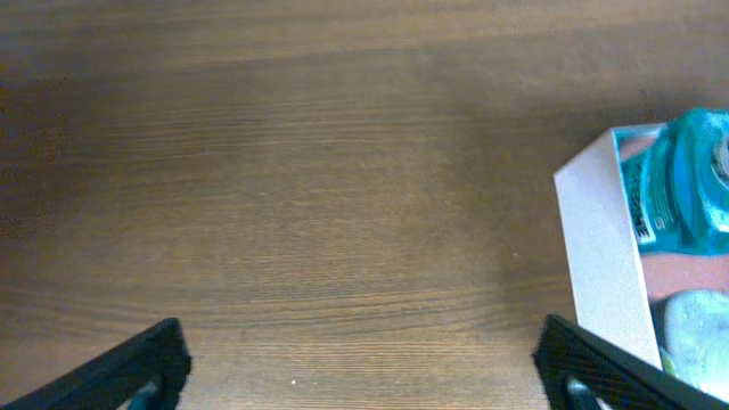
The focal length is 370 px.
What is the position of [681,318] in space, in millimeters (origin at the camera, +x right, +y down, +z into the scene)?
(170, 60, 196)

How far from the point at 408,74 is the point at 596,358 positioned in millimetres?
331

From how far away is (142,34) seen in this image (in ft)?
1.352

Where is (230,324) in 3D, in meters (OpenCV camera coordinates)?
(-0.117, 0.103, 0.321)

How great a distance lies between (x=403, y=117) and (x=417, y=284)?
0.508 feet

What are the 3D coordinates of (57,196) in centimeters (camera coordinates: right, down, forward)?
(-31.2, -1.0, 37.1)

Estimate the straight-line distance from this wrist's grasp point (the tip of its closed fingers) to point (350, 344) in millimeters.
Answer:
226

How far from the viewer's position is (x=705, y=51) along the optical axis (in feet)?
1.107

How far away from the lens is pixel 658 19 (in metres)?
0.351

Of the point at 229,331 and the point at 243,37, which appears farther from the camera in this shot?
the point at 243,37

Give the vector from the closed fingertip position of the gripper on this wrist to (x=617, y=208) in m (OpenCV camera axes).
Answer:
(0.158, -0.032, 0.133)

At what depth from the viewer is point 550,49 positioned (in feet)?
1.162

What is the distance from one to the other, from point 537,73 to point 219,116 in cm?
31.4

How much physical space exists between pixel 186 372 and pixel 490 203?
279 millimetres

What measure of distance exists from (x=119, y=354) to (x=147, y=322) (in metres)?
0.304

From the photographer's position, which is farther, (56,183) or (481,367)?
(56,183)

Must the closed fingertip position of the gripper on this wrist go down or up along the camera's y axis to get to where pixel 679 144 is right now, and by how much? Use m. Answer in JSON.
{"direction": "up", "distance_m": 0.066}

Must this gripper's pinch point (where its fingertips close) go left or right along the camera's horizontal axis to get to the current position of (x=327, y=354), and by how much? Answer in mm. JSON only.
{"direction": "left", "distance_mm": 30}

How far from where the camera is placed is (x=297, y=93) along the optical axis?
0.370 m

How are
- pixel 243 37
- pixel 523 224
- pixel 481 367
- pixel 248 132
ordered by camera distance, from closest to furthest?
pixel 481 367
pixel 523 224
pixel 248 132
pixel 243 37

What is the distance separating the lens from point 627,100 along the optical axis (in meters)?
0.333

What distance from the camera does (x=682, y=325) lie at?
195 mm

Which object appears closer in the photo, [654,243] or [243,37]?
[654,243]

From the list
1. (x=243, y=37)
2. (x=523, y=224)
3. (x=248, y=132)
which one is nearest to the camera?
(x=523, y=224)

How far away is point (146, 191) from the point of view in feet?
1.186

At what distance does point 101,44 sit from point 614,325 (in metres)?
0.557

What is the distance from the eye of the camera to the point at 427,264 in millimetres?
315
